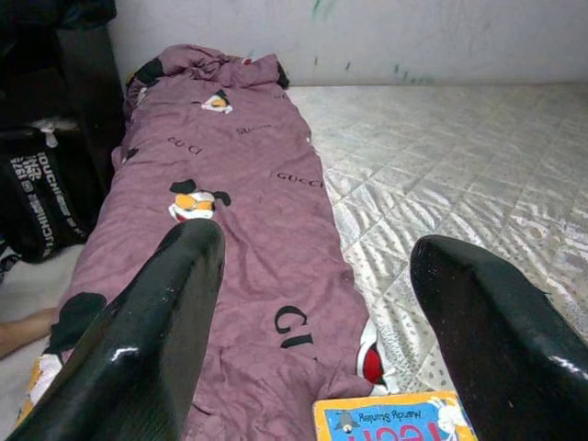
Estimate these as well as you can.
Q: What's the camera's distance to the point at 356,172? No need to be exact.
A: 33 inches.
Q: Which is farther out, the point at 223,308 or the point at 346,206?
A: The point at 346,206.
Q: In this image, which is closer: the point at 310,381 or the point at 488,124?
A: The point at 310,381.
Q: Checking: how far is the point at 470,99 from my camera right now? No need to be exact.
A: 51 inches.
Q: Any idea how far the point at 347,404 is from the point at 346,206? No need to be exact.
A: 16 inches.
Q: How much distance separates the camera from the point at 347,404? No need to be exact.
A: 15 inches.
